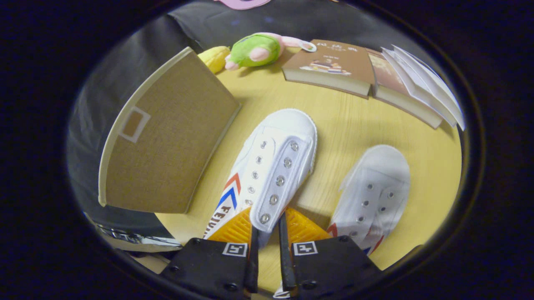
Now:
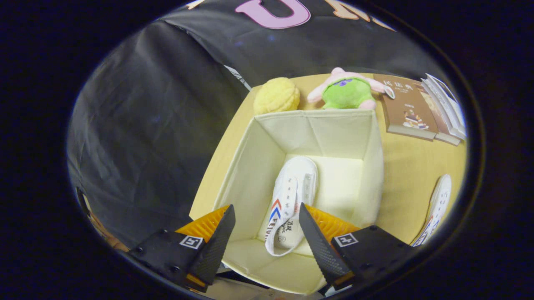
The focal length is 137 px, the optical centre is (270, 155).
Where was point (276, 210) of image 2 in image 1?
moved
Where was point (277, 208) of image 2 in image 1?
moved
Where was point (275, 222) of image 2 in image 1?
moved
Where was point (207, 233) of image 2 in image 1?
on the gripper
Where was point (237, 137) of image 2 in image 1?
hidden
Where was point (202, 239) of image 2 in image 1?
on the gripper
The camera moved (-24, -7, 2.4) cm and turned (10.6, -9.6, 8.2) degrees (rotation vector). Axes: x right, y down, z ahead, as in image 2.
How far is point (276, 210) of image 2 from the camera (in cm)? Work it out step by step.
Same point in image 1: it moved, so can't triangulate
Depth ≈ 23.2 cm
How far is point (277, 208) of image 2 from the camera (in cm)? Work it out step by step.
Same point in image 1: it moved, so can't triangulate
Depth ≈ 23.3 cm
